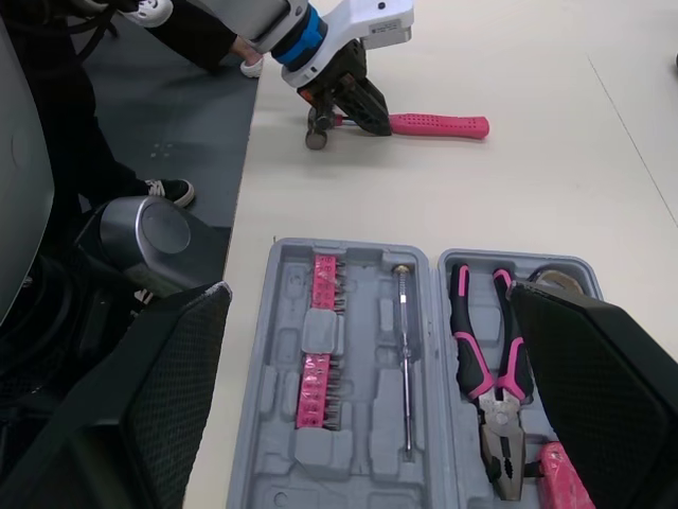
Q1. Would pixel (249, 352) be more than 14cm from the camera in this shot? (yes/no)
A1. yes

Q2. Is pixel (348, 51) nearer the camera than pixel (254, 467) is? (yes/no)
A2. no

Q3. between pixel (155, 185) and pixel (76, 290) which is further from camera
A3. pixel (155, 185)

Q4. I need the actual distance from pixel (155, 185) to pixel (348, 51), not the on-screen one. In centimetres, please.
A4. 115cm

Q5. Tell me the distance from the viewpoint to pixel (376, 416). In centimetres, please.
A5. 26cm

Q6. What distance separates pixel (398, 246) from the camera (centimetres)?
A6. 32cm

